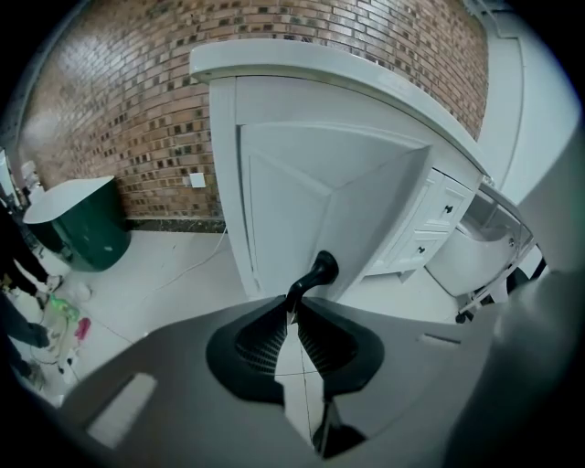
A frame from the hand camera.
Q: distance between the spot at pixel (222, 190) and the spot at pixel (275, 106) (cm)? Round it. Tell me briefly. 20 cm
Q: distance between the spot at pixel (186, 285) and the spot at pixel (215, 262) (cm)? Round it. Tell me briefly. 20 cm
Q: distance between the spot at pixel (234, 175) and the spot at pixel (210, 281) (cm)? Round it. Tell me briefly. 62 cm
Depth to the spot at pixel (210, 281), please. Report lengths in cm. Round it. Tell me briefly. Maybe 64 cm.
For this image, determine the depth of the spot at pixel (222, 190). Report lengths in cm. Round it. Answer in a sentence. I'd say 29 cm.
